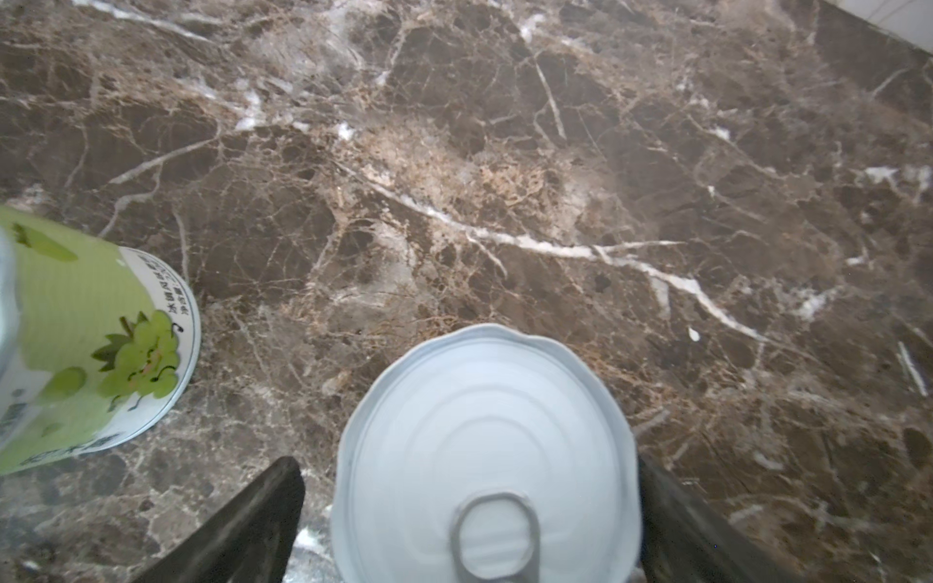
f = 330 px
The left-right offset of the green grape-labelled can at 98,308 with respect to the end effector is 10 cm to the left.
In image space, the end effector points at the green grape-labelled can at 98,308 after moving up.
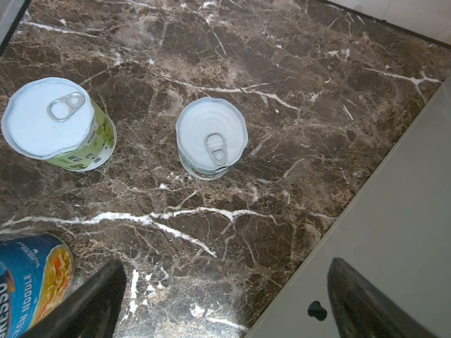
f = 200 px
The left-right offset of the white can at 56,127 with respect to the end effector is 15 cm to the left.
In image space, the end effector points at the white can at 56,127 after moving up.
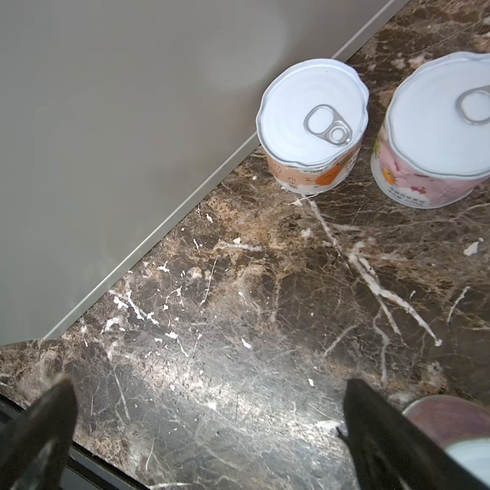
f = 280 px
The left-right offset of the pink can at 466,120 with respect to the end effector is 15 cm to the right.
In image space, the end effector points at the pink can at 466,120 after moving up.
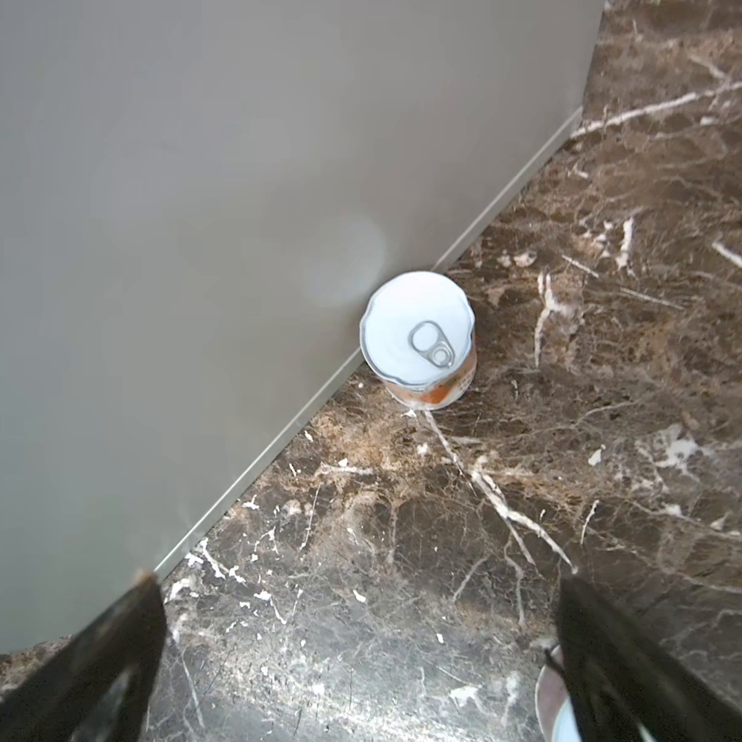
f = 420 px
The left-right offset of the short pale-lidded can at 419,318 with respect to the end effector is 4 cm to the right.
